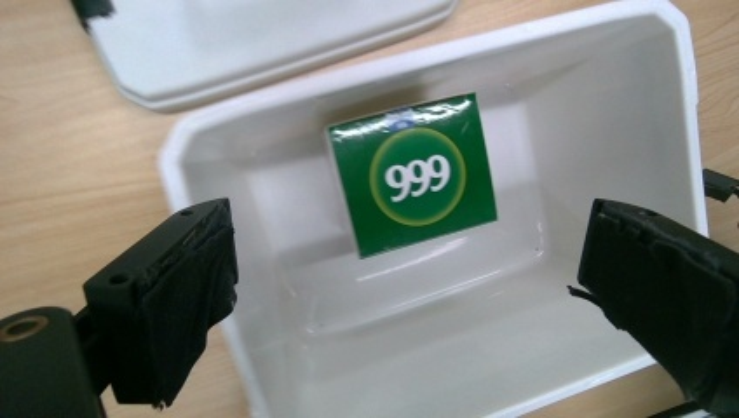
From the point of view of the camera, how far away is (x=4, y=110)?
9.57 inches

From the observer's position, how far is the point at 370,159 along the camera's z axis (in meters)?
0.205

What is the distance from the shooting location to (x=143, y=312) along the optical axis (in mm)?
62

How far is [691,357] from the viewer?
0.069 metres

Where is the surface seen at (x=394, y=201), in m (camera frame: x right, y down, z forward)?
(0.014, -0.005, 0.211)

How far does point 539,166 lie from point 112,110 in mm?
312

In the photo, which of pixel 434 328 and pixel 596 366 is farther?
pixel 434 328

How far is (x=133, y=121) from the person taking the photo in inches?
10.07

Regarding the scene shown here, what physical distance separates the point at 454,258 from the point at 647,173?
14.2 centimetres

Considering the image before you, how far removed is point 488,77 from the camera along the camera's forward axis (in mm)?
245

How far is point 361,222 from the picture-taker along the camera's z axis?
0.210 metres

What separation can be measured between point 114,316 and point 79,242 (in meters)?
0.257

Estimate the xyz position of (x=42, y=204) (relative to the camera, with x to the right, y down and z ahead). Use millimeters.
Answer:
(-222, -3, 254)

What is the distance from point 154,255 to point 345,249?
22.6cm

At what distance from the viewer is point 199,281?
0.254 ft

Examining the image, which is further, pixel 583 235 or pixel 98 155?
pixel 583 235

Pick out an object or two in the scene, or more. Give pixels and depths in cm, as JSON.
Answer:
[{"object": "bin", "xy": [671, 96], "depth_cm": 19.3}, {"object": "white lid", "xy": [262, 44], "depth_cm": 24.1}, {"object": "green box", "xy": [412, 175], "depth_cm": 21.0}]
